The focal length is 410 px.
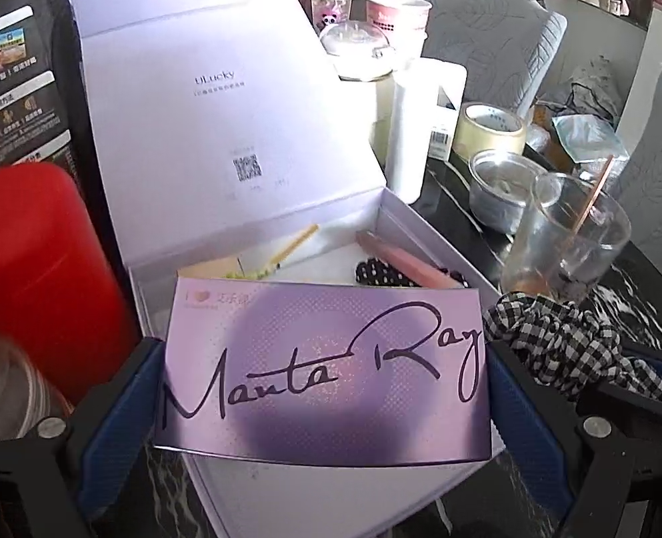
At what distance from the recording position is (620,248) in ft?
0.77

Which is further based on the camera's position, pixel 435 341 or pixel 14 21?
pixel 14 21

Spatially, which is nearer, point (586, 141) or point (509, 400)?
point (509, 400)

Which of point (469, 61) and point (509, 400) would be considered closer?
point (509, 400)

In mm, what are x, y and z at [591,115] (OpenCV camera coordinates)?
(1292, -716, 1606)

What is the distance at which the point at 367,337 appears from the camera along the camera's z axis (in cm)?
10.7

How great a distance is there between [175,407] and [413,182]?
14.16 inches

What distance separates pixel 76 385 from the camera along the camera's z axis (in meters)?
0.22

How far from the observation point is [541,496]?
0.07m

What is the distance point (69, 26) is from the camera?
0.21 meters

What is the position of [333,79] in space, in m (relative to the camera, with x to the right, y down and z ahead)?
(0.003, -0.173, 0.346)

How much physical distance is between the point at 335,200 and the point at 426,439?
253 millimetres

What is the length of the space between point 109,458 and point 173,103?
0.29 metres

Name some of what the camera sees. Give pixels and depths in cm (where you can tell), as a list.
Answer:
- red canister (23, 270): 15.9 cm
- glass cup (576, 237)

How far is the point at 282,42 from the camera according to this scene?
0.34m

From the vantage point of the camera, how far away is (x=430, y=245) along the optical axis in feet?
1.04

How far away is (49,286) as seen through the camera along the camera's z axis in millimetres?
174

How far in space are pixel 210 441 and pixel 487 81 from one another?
720mm
